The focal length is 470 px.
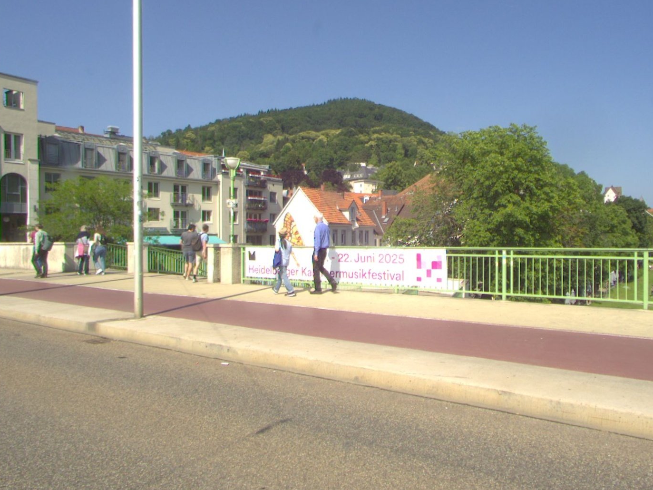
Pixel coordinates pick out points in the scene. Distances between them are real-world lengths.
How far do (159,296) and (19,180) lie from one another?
38973 mm

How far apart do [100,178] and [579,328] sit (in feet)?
132

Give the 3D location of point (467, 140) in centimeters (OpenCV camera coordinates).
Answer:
(1070, -765, 3464)

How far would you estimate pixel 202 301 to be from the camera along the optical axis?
10.1m

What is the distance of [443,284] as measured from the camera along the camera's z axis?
9984mm

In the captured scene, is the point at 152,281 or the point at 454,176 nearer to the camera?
the point at 152,281

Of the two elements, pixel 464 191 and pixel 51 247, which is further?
pixel 464 191

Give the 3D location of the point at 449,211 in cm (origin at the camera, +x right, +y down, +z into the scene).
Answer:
(870, -228, 3247)

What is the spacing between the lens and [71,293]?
11.8 meters

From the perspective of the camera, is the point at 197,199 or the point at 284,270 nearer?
the point at 284,270

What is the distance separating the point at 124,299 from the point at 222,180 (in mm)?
46738

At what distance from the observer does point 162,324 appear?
7.69 m

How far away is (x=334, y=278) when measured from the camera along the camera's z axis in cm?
1081

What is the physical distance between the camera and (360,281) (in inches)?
440

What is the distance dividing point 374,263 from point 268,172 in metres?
52.7

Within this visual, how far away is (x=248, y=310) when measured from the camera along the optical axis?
8695 mm

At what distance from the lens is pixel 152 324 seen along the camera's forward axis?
7.65m

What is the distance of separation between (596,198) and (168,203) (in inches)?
1826

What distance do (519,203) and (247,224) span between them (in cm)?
3773

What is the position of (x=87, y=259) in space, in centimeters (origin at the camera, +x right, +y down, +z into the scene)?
(-843, 48, 1719)

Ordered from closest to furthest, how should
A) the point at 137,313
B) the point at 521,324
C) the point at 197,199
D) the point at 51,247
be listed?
the point at 521,324 → the point at 137,313 → the point at 51,247 → the point at 197,199

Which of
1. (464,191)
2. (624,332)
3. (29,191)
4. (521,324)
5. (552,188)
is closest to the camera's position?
(624,332)

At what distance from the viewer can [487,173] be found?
27918 mm
